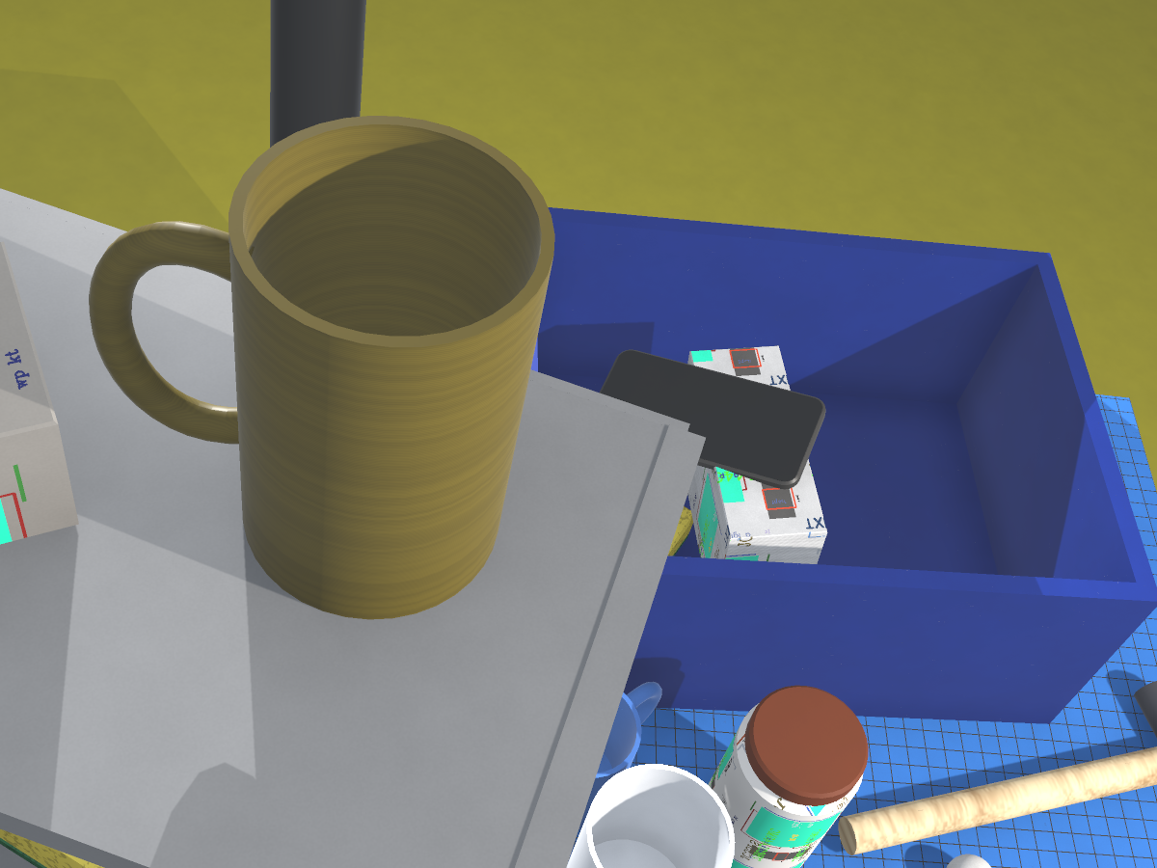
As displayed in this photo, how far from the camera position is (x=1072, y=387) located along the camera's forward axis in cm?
100.3

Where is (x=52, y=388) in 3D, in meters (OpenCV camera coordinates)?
(-0.150, -0.013, 0.412)

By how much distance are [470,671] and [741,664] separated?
1.929 ft

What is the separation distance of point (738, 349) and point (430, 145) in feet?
2.272

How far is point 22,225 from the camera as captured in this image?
447 millimetres

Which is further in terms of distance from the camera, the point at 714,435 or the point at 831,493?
the point at 831,493

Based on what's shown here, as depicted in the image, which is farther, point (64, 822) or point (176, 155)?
point (176, 155)

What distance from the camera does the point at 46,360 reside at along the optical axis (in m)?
0.418

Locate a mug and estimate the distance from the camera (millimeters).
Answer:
[345, 409], 313 millimeters

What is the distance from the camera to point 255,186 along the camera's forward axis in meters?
0.321

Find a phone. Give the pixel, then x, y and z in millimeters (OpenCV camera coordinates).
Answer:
(725, 414), at (99, -13, 976)

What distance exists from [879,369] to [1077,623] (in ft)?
1.011

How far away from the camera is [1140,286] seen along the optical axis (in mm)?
2740

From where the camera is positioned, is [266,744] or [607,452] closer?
[266,744]

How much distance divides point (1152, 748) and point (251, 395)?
855 mm

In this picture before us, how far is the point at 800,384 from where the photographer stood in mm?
1172

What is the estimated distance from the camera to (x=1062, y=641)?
934 millimetres

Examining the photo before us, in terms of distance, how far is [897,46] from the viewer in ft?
10.121

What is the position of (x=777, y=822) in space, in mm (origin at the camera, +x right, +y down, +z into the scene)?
(117, 227, 848)
